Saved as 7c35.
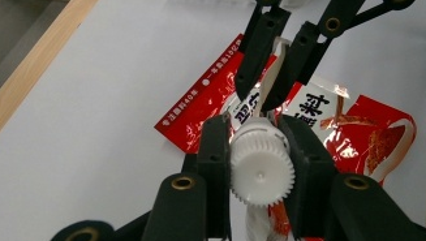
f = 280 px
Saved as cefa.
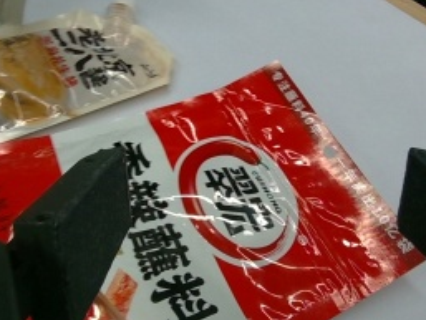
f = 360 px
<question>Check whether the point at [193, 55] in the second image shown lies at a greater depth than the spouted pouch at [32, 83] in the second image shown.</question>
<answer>yes</answer>
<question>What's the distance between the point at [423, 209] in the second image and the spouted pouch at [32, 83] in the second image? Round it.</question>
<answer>9 inches</answer>
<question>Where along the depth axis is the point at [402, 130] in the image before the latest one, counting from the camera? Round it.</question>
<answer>10 inches</answer>
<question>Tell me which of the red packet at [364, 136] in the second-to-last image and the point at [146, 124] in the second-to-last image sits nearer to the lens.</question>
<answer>the red packet at [364, 136] in the second-to-last image</answer>
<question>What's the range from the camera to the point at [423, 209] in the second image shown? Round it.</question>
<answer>3 inches</answer>
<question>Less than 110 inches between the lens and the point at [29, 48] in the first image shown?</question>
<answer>yes</answer>
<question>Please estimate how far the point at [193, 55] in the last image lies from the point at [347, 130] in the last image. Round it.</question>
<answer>5 inches</answer>
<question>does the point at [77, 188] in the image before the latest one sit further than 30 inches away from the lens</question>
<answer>no</answer>
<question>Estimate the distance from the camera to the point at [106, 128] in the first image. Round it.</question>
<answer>14 inches</answer>
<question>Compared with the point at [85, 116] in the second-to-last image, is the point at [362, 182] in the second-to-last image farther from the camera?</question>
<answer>no</answer>
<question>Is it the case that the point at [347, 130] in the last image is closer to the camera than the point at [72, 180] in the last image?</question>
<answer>no</answer>
